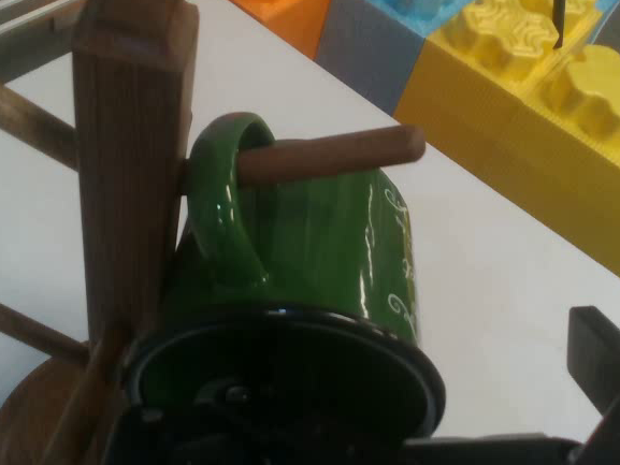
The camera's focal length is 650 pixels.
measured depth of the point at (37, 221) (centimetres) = 45.2
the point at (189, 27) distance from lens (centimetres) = 15.0
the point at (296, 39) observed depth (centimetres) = 86.1
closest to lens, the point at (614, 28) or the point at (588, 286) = point at (588, 286)
